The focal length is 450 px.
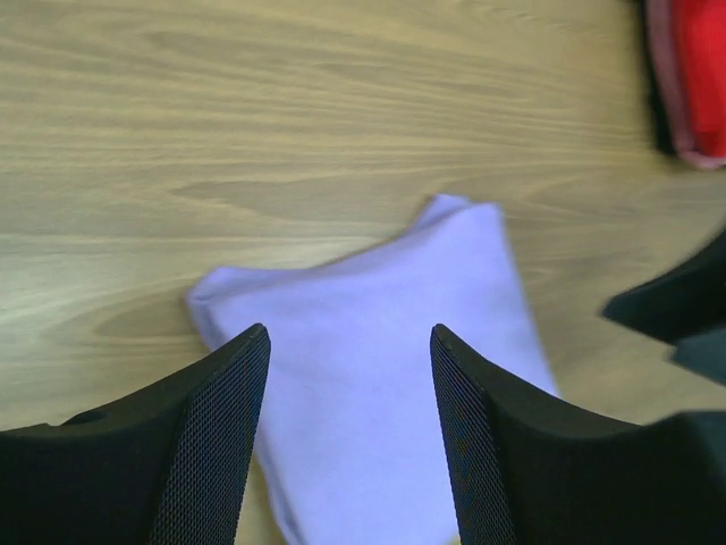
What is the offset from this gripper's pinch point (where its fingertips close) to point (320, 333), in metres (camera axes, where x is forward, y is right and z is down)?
(0.138, -0.023, 0.017)

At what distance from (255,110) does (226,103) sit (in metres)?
0.019

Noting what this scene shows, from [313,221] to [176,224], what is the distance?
0.088m

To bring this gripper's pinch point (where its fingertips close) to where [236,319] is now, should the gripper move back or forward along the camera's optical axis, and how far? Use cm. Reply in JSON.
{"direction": "forward", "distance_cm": 10.6}

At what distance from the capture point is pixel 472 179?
0.378 metres

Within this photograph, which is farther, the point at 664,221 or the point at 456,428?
the point at 664,221

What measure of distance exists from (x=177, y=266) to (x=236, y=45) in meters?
0.149

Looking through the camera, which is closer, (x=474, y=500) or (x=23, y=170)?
(x=474, y=500)

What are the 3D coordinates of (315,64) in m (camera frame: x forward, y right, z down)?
(0.313, -0.036, -0.152)

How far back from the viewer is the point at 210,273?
0.882 feet

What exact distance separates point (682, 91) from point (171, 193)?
53.2cm

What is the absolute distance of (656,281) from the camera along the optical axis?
10.83 inches

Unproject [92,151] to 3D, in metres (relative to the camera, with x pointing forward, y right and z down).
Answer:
(0.243, -0.151, -0.070)

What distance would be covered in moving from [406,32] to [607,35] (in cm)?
28.4

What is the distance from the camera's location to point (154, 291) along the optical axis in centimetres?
25.4

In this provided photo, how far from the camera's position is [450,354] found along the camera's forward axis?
11.4 centimetres

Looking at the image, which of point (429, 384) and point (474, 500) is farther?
point (429, 384)

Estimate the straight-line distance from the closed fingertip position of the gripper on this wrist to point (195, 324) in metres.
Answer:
0.148

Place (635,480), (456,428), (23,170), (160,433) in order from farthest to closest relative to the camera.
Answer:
(23,170) > (456,428) > (160,433) > (635,480)

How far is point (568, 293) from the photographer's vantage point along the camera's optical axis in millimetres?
428

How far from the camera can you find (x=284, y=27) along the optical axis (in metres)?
0.304

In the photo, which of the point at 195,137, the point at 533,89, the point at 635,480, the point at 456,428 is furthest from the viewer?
the point at 533,89

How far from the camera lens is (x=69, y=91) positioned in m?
0.240

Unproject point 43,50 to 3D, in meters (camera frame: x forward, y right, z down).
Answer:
(0.236, -0.173, -0.122)

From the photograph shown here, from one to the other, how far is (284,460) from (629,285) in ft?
1.347

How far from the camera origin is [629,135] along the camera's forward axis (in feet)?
1.632

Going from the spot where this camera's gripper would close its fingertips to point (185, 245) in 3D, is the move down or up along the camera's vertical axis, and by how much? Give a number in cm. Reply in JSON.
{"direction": "up", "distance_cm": 3.8}
